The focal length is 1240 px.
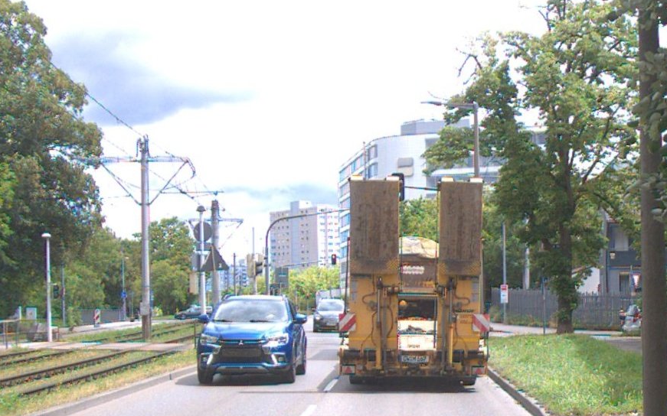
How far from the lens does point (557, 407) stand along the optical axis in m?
15.7

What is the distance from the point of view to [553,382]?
59.0ft

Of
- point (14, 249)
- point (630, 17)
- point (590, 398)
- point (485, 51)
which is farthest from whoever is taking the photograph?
point (14, 249)

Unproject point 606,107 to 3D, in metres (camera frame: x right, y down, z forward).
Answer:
(8.97, -3.17, 40.28)

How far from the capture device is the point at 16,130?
65.6m

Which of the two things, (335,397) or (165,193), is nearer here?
(335,397)

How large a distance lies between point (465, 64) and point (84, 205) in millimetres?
30894

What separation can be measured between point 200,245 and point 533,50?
13377 mm

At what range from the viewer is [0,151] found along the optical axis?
70.6 meters

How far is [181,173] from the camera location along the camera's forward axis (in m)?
52.2

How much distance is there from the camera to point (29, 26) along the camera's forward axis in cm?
6886

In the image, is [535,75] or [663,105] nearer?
[663,105]

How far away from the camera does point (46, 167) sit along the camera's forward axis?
222ft

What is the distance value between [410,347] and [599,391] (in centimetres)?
442

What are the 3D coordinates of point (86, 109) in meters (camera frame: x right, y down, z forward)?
(-13.64, -5.15, 70.75)

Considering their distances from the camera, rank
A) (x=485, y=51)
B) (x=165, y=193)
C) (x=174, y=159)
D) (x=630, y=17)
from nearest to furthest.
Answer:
(x=630, y=17) → (x=485, y=51) → (x=174, y=159) → (x=165, y=193)

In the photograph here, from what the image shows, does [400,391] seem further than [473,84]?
No

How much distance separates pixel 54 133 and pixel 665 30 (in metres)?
59.6

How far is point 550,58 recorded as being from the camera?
135ft

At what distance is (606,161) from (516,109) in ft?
13.9

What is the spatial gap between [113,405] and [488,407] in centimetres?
552

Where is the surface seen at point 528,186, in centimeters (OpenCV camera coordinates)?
(684, -75, 4306)

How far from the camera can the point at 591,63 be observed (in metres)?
44.3
